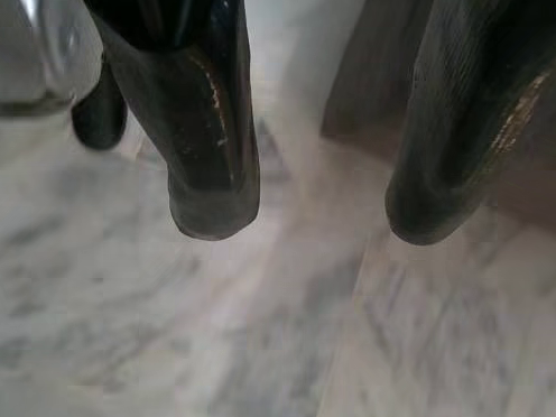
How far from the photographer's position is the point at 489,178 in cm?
7.2

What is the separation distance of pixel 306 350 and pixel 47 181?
0.42 metres

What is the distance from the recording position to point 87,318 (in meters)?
0.58

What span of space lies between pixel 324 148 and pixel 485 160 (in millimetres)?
596

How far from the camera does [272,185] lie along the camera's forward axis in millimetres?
638

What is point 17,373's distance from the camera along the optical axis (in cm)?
56.6

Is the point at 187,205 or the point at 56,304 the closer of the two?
the point at 187,205

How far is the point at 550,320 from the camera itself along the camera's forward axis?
2.522 ft

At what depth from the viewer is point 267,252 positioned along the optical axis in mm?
634

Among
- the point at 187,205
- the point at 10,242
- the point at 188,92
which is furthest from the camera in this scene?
the point at 10,242

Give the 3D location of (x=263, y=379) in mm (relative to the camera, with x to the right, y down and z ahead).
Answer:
(-20, 246, 624)

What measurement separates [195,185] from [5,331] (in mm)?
622

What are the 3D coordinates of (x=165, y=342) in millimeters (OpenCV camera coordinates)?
(-155, 185, 602)

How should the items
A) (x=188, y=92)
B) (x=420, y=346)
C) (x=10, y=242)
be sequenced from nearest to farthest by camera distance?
(x=188, y=92), (x=10, y=242), (x=420, y=346)

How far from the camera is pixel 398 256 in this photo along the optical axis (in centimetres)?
67.7

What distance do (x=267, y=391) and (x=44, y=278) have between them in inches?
13.44

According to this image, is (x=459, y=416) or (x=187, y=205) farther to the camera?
(x=459, y=416)

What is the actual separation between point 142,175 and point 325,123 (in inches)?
10.56

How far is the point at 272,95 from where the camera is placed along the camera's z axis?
2.105ft

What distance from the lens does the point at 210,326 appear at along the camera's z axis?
614 mm

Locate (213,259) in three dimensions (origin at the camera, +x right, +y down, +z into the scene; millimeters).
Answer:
(-90, 72, 619)

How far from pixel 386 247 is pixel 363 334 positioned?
0.14 m

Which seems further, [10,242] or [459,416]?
[459,416]
